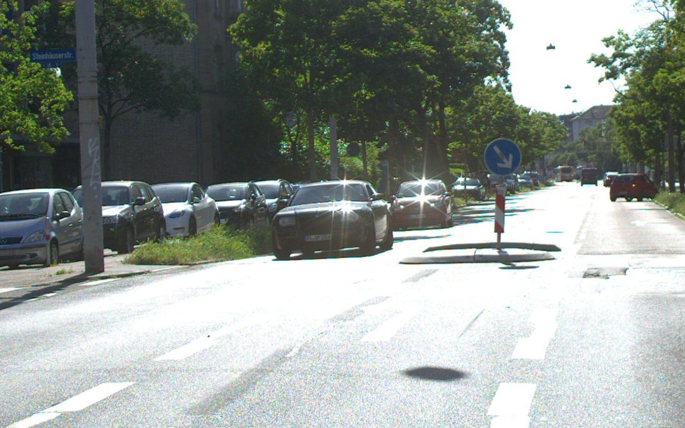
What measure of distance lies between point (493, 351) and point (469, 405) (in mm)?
2909

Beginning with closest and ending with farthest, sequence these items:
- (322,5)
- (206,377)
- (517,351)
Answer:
(206,377) → (517,351) → (322,5)

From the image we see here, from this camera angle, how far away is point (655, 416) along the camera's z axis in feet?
36.1

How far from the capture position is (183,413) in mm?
11253

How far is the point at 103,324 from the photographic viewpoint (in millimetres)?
18268

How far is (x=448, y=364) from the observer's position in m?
13.6

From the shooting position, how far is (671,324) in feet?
54.4

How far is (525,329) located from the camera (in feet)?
53.2

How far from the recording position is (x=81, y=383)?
13.1m

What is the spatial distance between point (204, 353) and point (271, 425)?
415cm

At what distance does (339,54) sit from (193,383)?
38037mm

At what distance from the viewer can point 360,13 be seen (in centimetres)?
5205

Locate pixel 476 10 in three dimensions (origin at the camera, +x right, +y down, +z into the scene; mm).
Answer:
(5531, -8369, 74428)

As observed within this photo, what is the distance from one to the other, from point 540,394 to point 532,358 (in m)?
1.95

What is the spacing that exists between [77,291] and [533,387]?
13.2 m

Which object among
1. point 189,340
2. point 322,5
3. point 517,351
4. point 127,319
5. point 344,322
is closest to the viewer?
point 517,351

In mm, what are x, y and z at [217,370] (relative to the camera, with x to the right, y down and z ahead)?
(-935, 1165, 13472)

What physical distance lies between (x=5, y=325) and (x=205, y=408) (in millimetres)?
7549

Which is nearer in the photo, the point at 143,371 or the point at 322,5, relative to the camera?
the point at 143,371

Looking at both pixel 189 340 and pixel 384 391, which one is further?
pixel 189 340

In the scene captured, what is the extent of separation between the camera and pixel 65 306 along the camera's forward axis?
21364 millimetres

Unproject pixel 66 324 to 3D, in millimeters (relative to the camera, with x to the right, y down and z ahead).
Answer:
(-2826, 1129, 18458)

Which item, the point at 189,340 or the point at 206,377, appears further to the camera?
the point at 189,340
